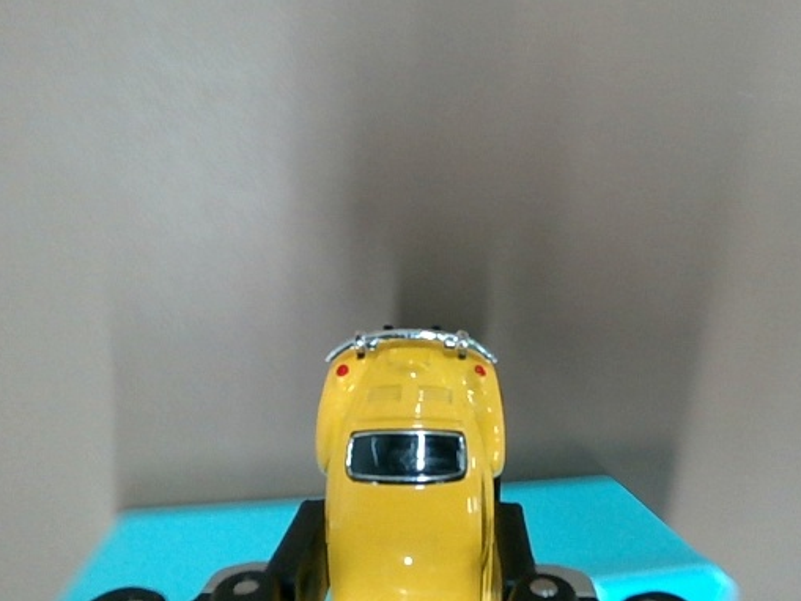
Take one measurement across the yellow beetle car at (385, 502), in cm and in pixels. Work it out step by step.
Physical span ≈ 3.8 cm
Edges: (326, 502), (494, 502)
Apparent span = 494 - 326 = 168 px
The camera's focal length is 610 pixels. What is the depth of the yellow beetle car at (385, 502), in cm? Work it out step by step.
Depth = focal length * physical span / apparent span = 610 * 3.8 / 168 = 13.8 cm
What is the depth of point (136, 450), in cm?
31.4
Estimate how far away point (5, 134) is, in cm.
26.4
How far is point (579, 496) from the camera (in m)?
0.364
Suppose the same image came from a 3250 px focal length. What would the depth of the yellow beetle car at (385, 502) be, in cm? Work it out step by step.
Depth = focal length * physical span / apparent span = 3250 * 3.8 / 168 = 73.5 cm
